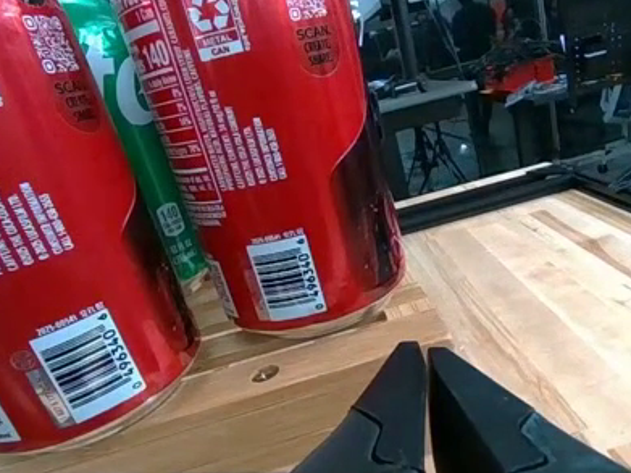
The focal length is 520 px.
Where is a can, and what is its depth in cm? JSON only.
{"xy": [244, 54], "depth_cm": 13.5}
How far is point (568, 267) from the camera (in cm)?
54.9
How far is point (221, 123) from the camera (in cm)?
14.0
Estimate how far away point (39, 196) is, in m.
0.123
